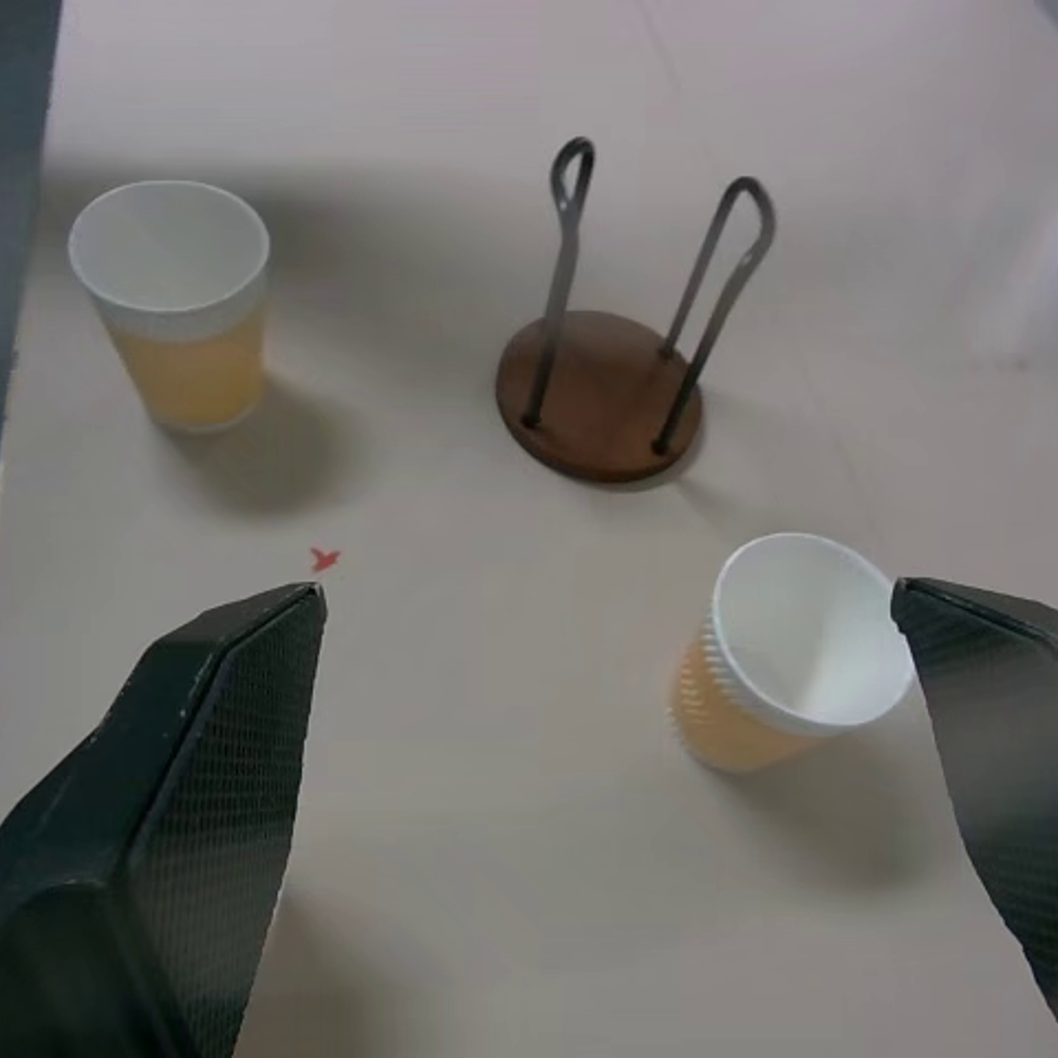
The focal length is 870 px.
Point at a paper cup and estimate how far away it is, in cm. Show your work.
Position in the image: (170, 254)
Edge pixels: (168, 181), (168, 426)
Apparent size = 426 − 181 = 245 px
True size ≈ 9.8 cm
Depth = focal length × true size ÷ apparent size = 870 × 9.8 ÷ 245 = 34.8 cm
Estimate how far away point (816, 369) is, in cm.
46.2
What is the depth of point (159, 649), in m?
0.077
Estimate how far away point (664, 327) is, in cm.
45.9
